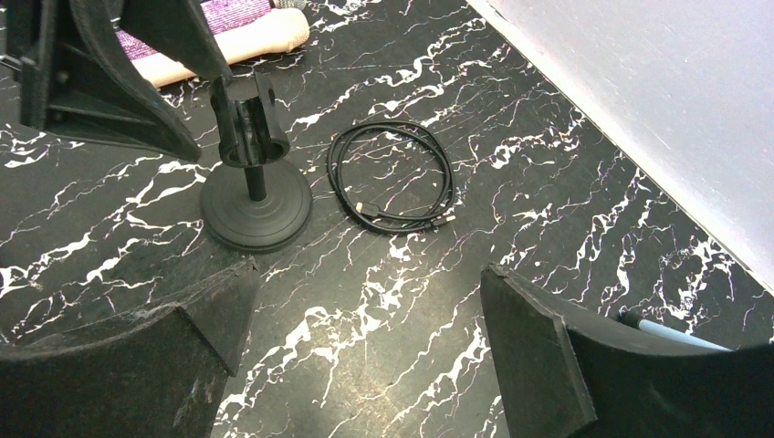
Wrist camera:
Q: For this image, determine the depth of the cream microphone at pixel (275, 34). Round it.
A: 18 inches.
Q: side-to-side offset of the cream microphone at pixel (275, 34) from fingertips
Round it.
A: Left: 5 inches.
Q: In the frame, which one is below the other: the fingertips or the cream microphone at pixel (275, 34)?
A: The fingertips.
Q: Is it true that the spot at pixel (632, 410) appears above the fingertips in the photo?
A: No.
